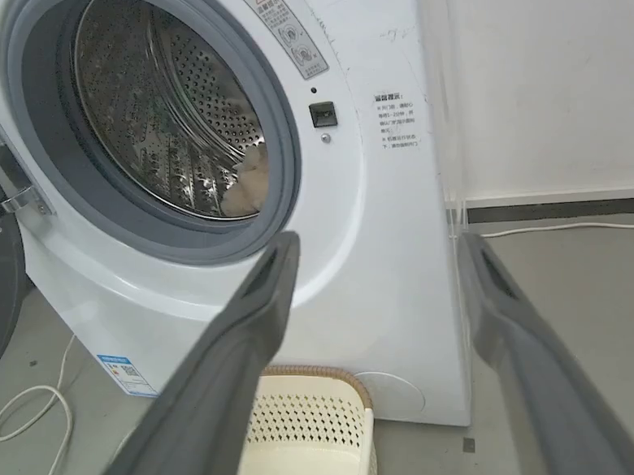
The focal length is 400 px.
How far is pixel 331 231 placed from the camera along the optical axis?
0.423 meters

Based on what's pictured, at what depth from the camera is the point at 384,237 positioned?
384 millimetres

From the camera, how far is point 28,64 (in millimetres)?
434

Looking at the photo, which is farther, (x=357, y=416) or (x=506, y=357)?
(x=357, y=416)

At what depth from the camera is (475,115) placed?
2.578ft

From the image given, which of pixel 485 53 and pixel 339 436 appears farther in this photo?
pixel 485 53

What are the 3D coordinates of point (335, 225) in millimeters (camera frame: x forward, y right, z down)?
(417, 19, -13)

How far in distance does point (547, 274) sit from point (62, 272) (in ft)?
2.705

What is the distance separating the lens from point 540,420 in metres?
0.062

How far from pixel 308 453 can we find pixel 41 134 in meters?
0.544

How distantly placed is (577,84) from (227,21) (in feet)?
2.236

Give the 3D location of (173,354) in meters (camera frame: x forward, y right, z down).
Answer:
(0.635, -0.215, 0.176)

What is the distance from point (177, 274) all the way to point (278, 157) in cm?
25.0

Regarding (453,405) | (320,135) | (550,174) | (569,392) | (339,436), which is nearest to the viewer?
(569,392)

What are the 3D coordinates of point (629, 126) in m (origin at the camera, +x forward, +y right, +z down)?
(0.696, 0.613, -0.219)

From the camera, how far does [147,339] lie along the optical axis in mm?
634

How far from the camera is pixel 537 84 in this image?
71.3 centimetres

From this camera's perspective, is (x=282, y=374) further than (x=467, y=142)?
No

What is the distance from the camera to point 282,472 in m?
0.591

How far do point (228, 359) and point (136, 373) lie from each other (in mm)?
726

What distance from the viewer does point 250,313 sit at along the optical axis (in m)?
0.084

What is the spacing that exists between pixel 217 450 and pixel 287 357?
504 mm

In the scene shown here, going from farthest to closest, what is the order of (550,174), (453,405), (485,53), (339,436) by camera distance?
(550,174) > (485,53) > (339,436) > (453,405)
